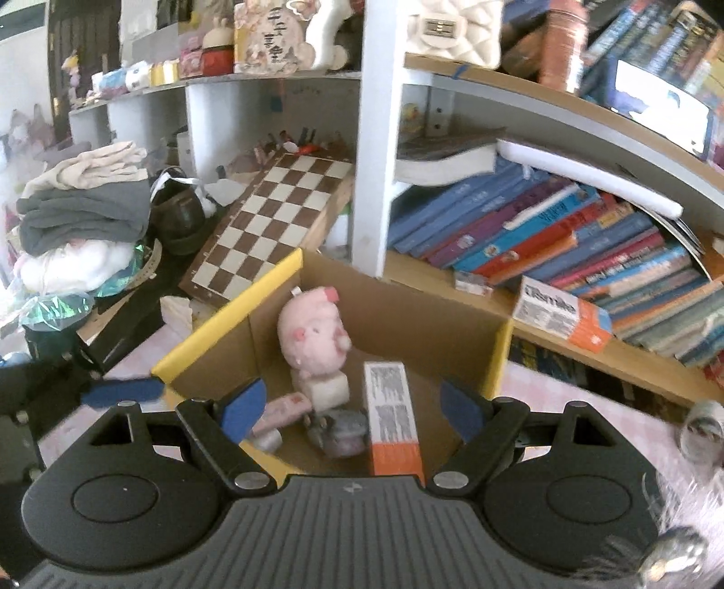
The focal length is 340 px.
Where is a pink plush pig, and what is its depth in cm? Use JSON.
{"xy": [315, 342], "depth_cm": 31.1}
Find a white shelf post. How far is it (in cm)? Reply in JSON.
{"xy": [385, 19], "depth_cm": 25.3}
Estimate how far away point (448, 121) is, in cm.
53.6
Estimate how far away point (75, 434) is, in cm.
27.4
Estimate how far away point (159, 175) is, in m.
0.46
